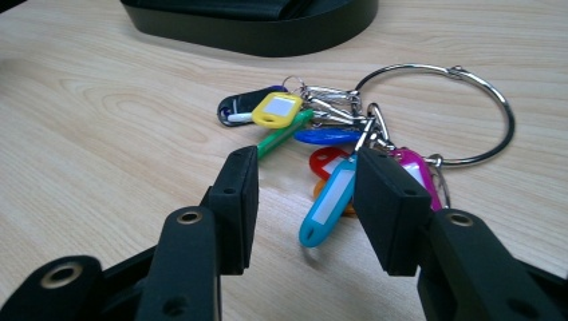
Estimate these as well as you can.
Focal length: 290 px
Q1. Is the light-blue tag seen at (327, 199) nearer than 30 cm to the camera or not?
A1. Yes.

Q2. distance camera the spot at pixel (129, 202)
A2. 16.9 cm.

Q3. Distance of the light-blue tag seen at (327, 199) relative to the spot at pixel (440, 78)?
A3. 12.5 cm.

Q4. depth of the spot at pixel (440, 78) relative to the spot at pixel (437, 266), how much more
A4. 12.5 cm.

